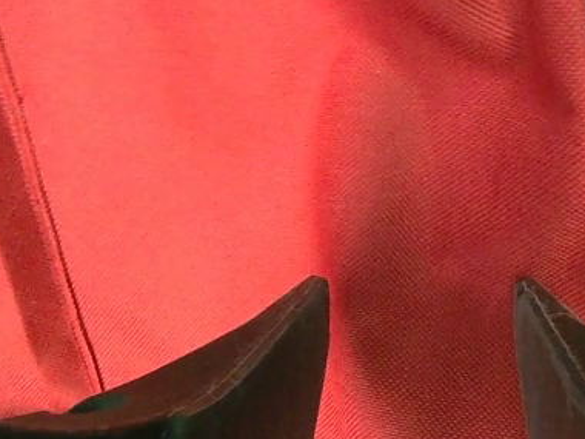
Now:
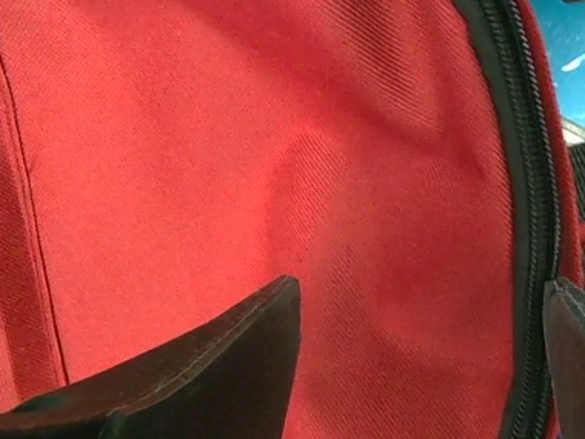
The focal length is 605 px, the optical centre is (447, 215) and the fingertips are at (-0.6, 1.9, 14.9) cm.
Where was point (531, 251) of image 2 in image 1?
out of view
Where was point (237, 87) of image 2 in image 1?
out of view
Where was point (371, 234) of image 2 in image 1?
[430, 170]
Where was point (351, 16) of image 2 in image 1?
out of view
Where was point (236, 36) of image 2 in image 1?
out of view
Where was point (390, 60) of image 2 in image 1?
out of view
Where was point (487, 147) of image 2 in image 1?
[582, 72]
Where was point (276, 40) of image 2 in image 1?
out of view
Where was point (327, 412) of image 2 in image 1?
[381, 372]
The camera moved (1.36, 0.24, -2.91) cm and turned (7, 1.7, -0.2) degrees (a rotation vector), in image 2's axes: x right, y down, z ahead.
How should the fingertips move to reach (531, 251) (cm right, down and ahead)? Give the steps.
Match in image 1: out of view, so can't triangulate
Estimated depth ≈ 15.1 cm
Right of the camera = (x - centre x) × depth / focal length = (531 - 447) × 15.1 / 605 = 2.1 cm
Down from the camera = (y - centre y) × depth / focal length = (251 - 215) × 15.1 / 605 = 0.9 cm
From the fingertips = (right, down, depth) - fingertips = (2.1, 0.9, 15.1) - (-0.6, 1.9, 14.9) = (2.7, -1.0, 0.2) cm
Between the fingers? maybe
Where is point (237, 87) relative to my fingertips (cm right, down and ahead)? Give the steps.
Match in image 1: out of view, so can't triangulate
Estimated depth ≈ 17.7 cm
Right of the camera = (x - centre x) × depth / focal length = (237 - 447) × 17.7 / 605 = -6.1 cm
Down from the camera = (y - centre y) × depth / focal length = (87 - 215) × 17.7 / 605 = -3.7 cm
From the fingertips = (right, down, depth) - fingertips = (-6.1, -3.7, 17.7) - (-0.6, 1.9, 14.9) = (-5.5, -5.6, 2.8) cm
Between the fingers? no
